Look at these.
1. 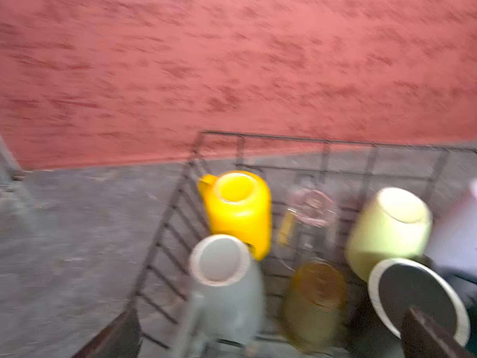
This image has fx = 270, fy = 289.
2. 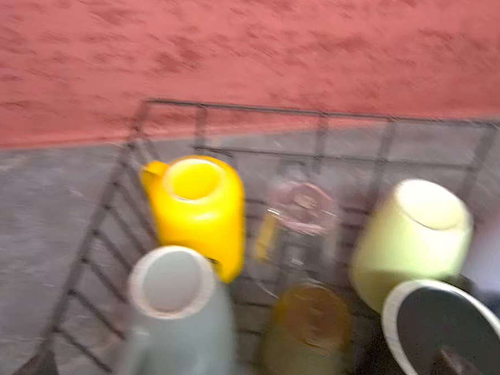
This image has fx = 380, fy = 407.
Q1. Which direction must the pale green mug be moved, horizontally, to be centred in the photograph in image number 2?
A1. left

